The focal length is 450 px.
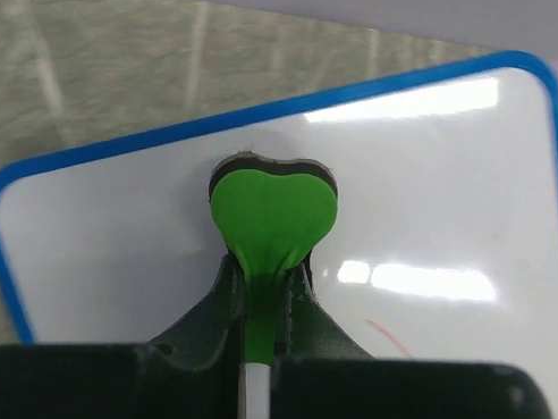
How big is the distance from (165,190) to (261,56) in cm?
12.4

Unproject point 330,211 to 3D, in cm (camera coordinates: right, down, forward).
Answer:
(1.4, 0.1, 11.9)

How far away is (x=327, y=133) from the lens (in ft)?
0.557

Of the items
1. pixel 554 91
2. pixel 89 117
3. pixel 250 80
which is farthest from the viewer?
pixel 250 80

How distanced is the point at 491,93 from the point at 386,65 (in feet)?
0.579

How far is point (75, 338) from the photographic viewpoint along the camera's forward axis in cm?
17.9

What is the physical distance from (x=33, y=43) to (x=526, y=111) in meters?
0.200

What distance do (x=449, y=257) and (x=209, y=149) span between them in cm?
10.3

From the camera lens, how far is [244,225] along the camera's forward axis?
0.393 ft

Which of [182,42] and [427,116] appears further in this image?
[182,42]

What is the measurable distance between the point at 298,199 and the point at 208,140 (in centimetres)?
6.5

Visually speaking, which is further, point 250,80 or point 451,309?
point 250,80

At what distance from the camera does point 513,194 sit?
17.0cm

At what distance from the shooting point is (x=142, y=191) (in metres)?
0.172

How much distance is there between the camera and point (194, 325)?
0.088 metres

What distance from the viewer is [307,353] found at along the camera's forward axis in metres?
0.073

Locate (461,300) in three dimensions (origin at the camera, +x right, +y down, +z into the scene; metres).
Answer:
(0.073, 0.036, 0.174)

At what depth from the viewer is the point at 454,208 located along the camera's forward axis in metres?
0.171

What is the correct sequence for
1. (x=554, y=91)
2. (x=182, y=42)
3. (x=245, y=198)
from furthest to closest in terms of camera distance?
(x=182, y=42)
(x=554, y=91)
(x=245, y=198)

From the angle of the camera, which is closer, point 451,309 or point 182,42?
point 451,309

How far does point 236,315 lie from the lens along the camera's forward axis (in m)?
0.094

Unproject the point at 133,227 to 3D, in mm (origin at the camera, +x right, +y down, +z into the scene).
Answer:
(-56, 7, 173)
